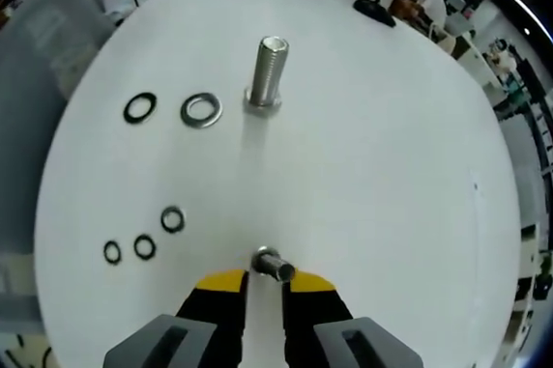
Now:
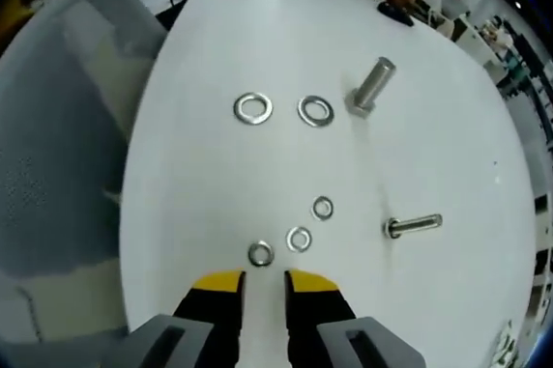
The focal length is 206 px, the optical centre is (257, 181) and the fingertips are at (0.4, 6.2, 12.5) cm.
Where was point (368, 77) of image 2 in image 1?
[257, 66]
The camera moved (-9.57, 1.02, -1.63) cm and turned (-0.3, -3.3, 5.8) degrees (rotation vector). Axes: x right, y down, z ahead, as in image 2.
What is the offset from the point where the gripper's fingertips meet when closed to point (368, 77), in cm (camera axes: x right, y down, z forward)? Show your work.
In image 1: (257, 66)
Lens distortion: too large to triangulate
Estimated depth ≈ 14.4 cm
Right of the camera ≈ 9.7 cm
Down from the camera ≈ -9.1 cm
Offset = (right, down, depth) - fingertips = (9.7, -9.1, 14.4) - (0.4, 6.2, 12.5) = (9.3, -15.3, 1.9) cm
Between the fingers? no
